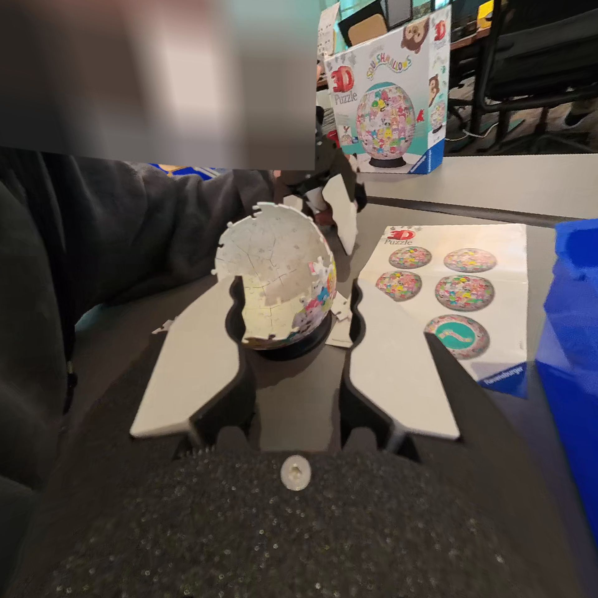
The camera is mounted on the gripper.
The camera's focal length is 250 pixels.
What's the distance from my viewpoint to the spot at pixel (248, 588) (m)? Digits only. 0.037
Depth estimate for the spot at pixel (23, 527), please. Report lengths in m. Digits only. 0.200
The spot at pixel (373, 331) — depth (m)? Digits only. 0.090
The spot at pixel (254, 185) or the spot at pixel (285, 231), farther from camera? spot at pixel (254, 185)
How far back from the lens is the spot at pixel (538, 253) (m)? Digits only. 0.242
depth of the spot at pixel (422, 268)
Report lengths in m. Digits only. 0.275
